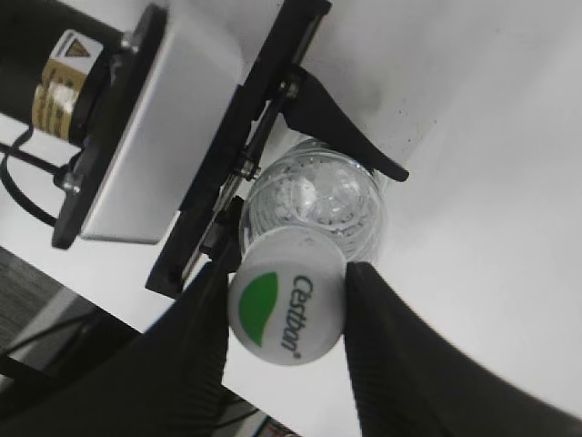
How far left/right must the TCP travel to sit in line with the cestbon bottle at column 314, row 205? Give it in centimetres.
The arm's lateral step to align the jaws with the cestbon bottle is 1.1 centimeters to the right.
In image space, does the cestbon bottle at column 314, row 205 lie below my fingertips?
No.
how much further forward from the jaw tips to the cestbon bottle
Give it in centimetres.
Counting only the direction the gripper points, the cestbon bottle is ahead of the jaw tips by 5.9 centimeters.
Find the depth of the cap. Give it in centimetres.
The cap appears at a camera distance of 11.0 centimeters.
